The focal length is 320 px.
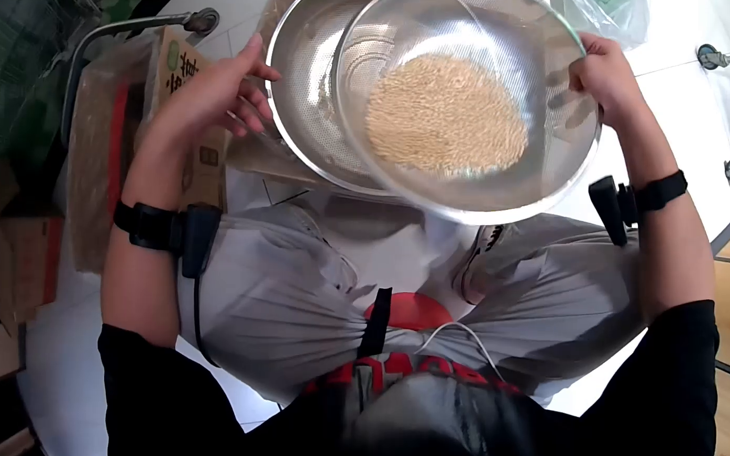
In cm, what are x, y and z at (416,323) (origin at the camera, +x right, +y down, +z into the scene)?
(11.0, 21.4, 69.3)

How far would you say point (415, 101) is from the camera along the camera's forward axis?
13.27 inches

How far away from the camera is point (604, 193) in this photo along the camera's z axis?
0.806ft

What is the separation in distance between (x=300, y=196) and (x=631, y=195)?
0.701 m

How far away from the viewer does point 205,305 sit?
1.009 ft

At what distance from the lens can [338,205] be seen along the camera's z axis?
783 mm

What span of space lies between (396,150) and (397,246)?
47.1 centimetres

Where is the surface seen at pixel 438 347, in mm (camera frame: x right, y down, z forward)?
(106, 184, 456)

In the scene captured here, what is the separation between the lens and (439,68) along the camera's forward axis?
340mm

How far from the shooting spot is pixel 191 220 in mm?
270

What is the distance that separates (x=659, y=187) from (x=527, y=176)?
0.490 ft

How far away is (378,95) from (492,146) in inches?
5.60

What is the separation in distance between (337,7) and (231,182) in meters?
0.544

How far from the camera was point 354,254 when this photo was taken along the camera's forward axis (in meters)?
0.799

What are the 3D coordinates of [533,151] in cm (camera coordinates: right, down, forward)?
(19.6, -8.9, 33.2)

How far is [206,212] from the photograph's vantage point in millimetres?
275

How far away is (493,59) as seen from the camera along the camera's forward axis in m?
0.341
